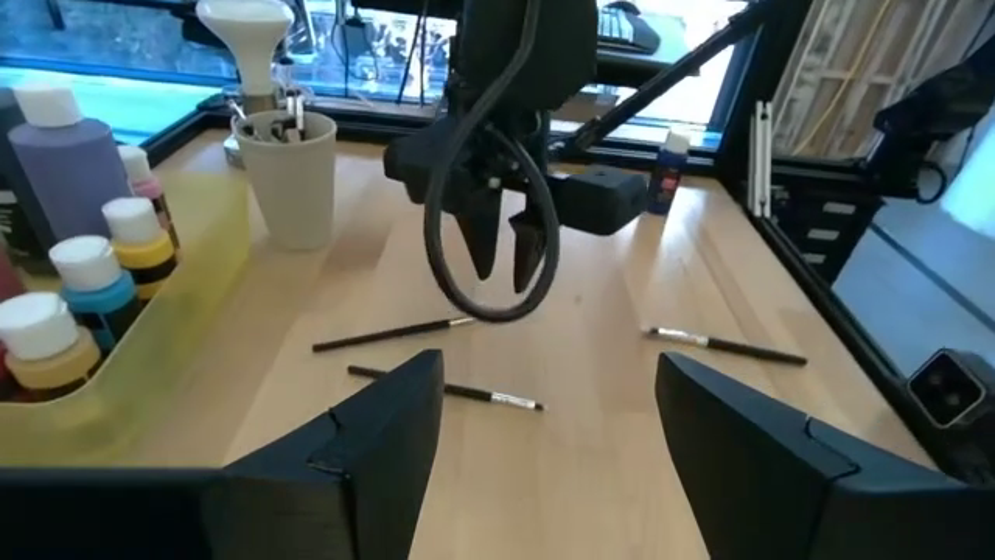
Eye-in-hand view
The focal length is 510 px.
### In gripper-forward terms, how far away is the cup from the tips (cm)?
32.5

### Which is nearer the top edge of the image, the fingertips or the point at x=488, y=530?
the fingertips

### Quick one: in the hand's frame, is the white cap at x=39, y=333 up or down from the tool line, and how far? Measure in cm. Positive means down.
4.6

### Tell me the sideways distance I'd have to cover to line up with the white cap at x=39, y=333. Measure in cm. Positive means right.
-22.7

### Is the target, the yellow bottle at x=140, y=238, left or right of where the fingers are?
left

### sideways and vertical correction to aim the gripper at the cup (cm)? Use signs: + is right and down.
-18.6, -0.4

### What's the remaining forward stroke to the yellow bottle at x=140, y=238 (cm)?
21.2

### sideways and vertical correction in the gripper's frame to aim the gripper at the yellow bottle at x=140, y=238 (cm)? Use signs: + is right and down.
-24.2, 2.6

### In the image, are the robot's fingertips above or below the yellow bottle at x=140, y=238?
below

